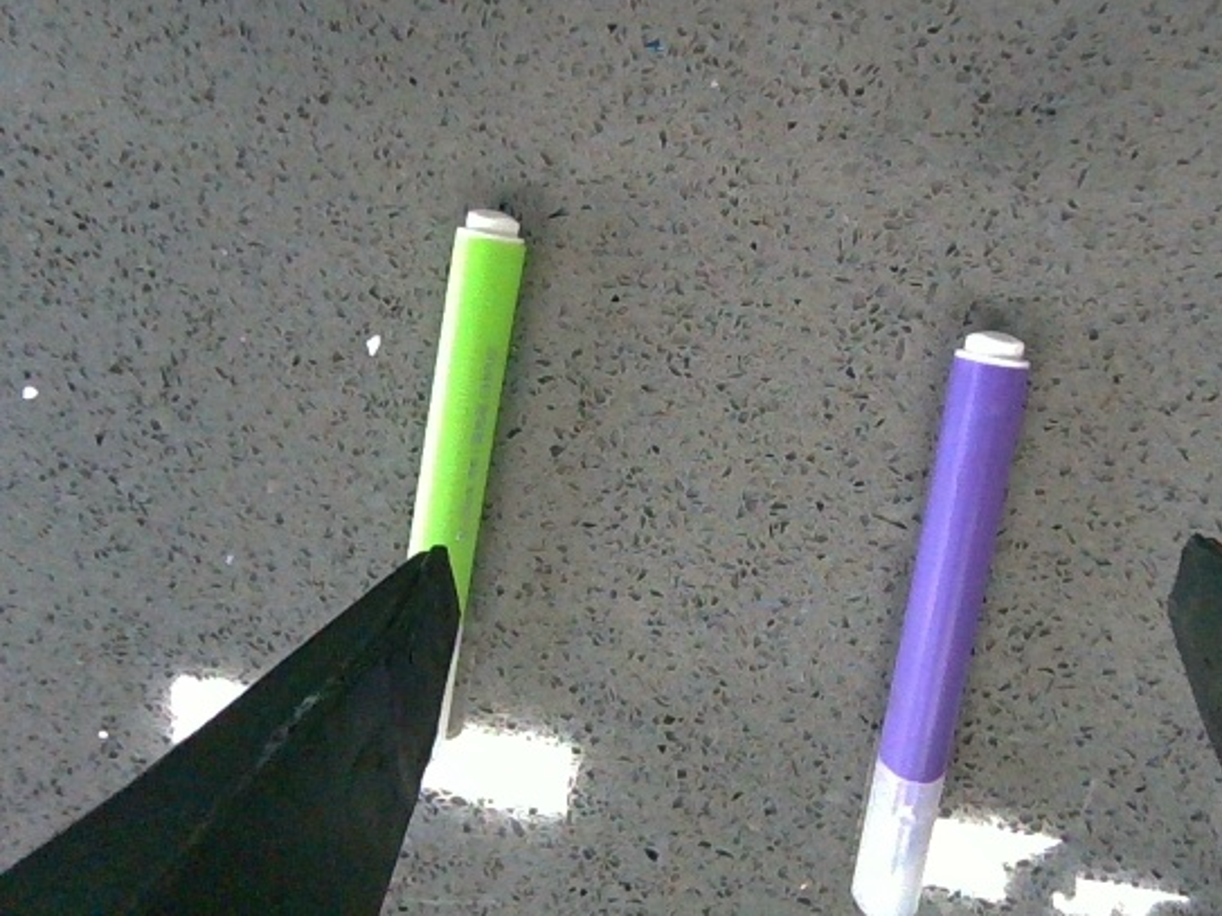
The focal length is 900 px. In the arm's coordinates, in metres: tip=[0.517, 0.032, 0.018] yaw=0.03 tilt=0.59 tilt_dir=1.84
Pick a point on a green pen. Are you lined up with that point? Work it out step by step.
Green pen: at (466, 421)
Where the gripper would land: (823, 507)
Offset right in the picture ≈ -0.078 m
Offset up in the picture ≈ 0.017 m
Picture right, in the arm's axes = (cos(yaw), sin(yaw)) = (cos(0.03), sin(0.03)) = (1.000, 0.030)
Picture up, in the arm's axes = (-sin(yaw), cos(yaw)) = (-0.030, 1.000)
Move = offset right * picture right + offset up * picture up = -0.078 * (1.000, 0.030) + 0.017 * (-0.030, 1.000) = (-0.079, 0.015) m
Goal = tip + move = (0.517, 0.032) + (-0.079, 0.015) = (0.438, 0.047) m
Distance to move = sqrt((-0.079)^2 + 0.015^2) = 0.080 m
Lined up (within 0.02 m)? 0.080 >= 0.02, so no
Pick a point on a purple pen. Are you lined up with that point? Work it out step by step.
Purple pen: at (950, 613)
Where the gripper would land: (823, 507)
Offset right in the picture ≈ 0.027 m
Offset up in the picture ≈ -0.021 m
Picture right, in the arm's axes = (cos(yaw), sin(yaw)) = (cos(0.03), sin(0.03)) = (1.000, 0.030)
Picture up, in the arm's axes = (-sin(yaw), cos(yaw)) = (-0.030, 1.000)
Move = offset right * picture right + offset up * picture up = 0.027 * (1.000, 0.030) + (-0.021) * (-0.030, 1.000) = (0.028, -0.020) m
Goal = tip + move = (0.517, 0.032) + (0.028, -0.020) = (0.545, 0.012) m
Distance to move = sqrt(0.028^2 + (-0.020)^2) = 0.034 m
Lined up (within 0.02 m)? 0.034 >= 0.02, so no
